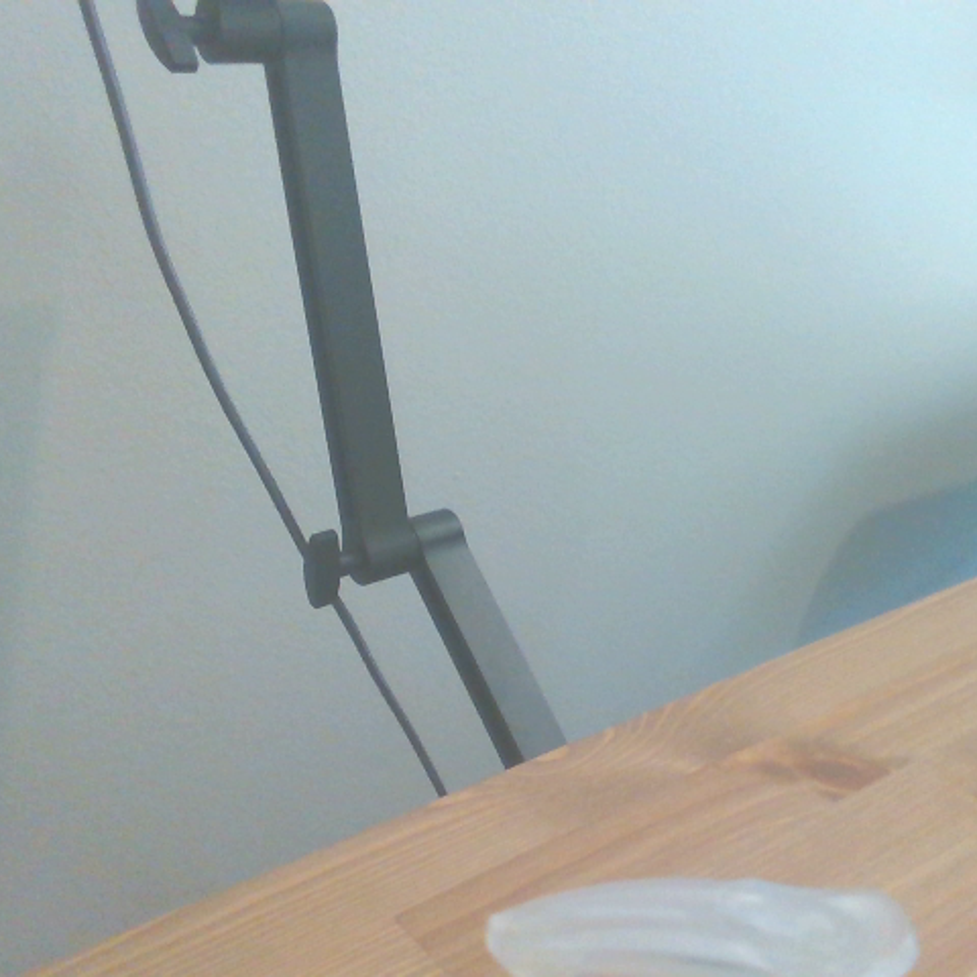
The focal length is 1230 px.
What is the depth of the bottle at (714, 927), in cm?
39.9
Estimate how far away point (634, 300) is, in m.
0.82
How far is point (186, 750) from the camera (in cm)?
73.5
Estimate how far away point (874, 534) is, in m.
1.11
